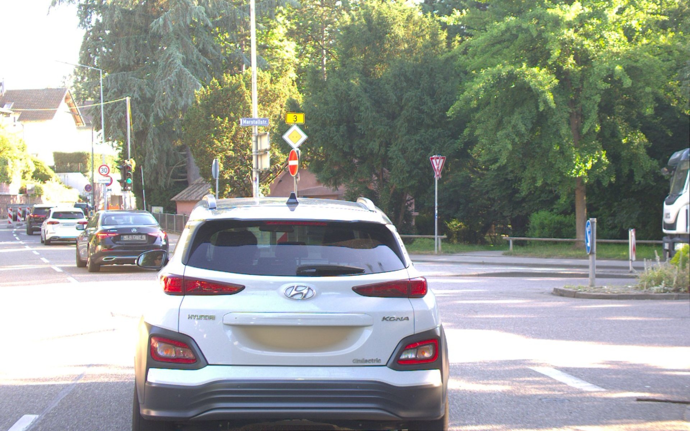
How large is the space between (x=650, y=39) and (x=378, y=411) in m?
36.9

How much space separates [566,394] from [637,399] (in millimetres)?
580

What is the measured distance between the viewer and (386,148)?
1603 inches

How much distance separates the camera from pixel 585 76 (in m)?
38.9

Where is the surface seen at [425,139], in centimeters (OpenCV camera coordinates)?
(270, -231, 4009)

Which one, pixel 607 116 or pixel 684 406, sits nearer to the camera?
pixel 684 406

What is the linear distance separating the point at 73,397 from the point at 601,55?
31.0m

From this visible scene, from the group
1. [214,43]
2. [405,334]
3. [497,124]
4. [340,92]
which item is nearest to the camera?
[405,334]

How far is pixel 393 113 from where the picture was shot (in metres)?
41.1

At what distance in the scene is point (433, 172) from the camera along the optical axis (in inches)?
1622

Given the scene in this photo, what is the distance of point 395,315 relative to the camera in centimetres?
643

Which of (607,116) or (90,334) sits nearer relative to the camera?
(90,334)

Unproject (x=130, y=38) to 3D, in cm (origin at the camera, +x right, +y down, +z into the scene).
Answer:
(-1166, -945, 6764)

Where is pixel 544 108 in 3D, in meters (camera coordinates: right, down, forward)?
(6.30, -3.18, 38.33)

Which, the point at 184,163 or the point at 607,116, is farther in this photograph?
the point at 184,163

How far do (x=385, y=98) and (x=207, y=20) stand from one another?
23.3m

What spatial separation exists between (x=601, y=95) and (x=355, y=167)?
33.0 ft

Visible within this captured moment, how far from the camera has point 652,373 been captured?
11.9 meters

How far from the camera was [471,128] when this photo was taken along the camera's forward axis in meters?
41.4

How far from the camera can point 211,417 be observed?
6193mm

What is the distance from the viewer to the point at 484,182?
208ft

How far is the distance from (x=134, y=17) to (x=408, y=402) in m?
63.7

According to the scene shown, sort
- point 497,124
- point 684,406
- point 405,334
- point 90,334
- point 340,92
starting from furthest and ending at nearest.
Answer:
point 340,92
point 497,124
point 90,334
point 684,406
point 405,334
